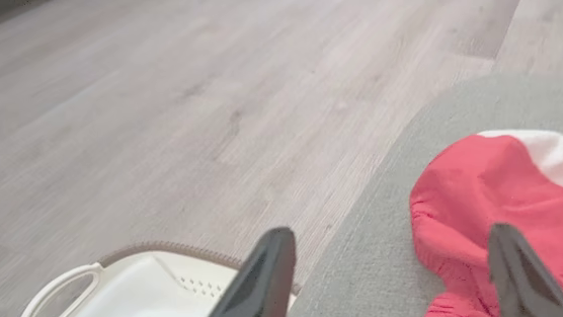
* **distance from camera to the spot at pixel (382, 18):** 1.50m
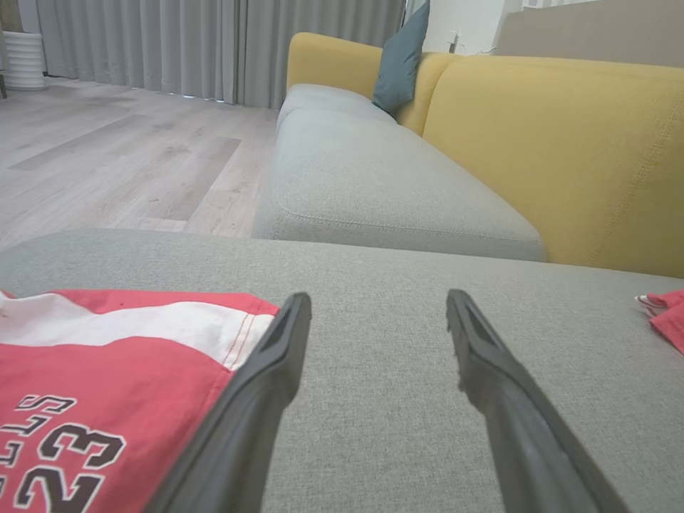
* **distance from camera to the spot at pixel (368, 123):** 1.27m
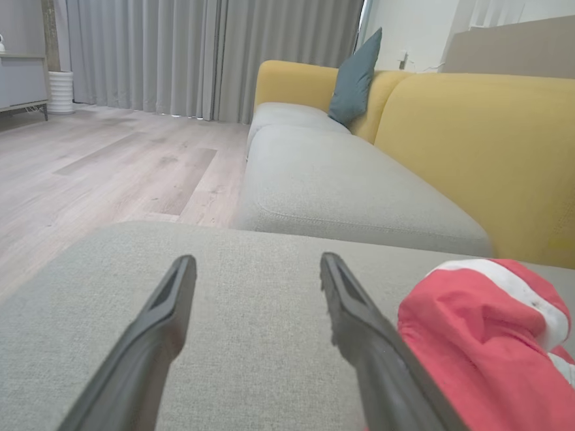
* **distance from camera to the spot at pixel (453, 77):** 1.19m
